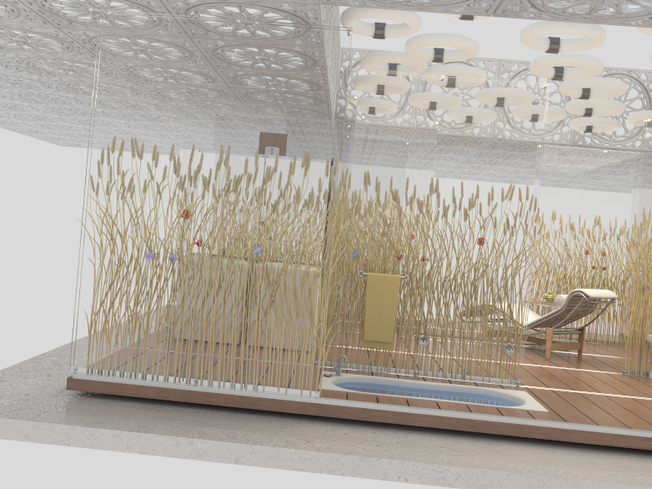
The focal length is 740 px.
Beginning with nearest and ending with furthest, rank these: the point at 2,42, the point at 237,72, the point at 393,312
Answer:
the point at 237,72 → the point at 393,312 → the point at 2,42

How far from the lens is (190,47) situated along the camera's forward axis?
5185mm

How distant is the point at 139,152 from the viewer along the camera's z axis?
5205 millimetres

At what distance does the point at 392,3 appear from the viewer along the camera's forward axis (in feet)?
16.9

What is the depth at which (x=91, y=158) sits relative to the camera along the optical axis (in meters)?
5.22

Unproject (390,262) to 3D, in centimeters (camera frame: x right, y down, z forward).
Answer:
(56, 16, 642)

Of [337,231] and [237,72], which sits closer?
[237,72]

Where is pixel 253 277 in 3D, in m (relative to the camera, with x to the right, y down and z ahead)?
(-0.51, 0.23, 5.20)

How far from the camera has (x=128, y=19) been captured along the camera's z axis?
5193 millimetres

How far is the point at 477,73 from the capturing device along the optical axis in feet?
26.6

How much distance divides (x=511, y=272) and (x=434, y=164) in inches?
44.5

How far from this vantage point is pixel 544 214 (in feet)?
33.1

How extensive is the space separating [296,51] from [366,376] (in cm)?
271

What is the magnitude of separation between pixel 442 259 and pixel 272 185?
6.30 ft

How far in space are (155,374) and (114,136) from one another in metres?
1.72

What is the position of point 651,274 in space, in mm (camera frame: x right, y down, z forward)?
(3292, 308, 7601)

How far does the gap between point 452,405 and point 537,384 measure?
154 centimetres

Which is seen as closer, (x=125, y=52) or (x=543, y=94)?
(x=125, y=52)

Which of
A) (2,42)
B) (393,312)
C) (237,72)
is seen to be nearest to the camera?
(237,72)

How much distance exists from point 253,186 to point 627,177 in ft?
21.9

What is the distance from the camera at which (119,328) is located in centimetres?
523

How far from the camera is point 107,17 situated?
5.20m

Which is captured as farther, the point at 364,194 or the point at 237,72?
the point at 364,194
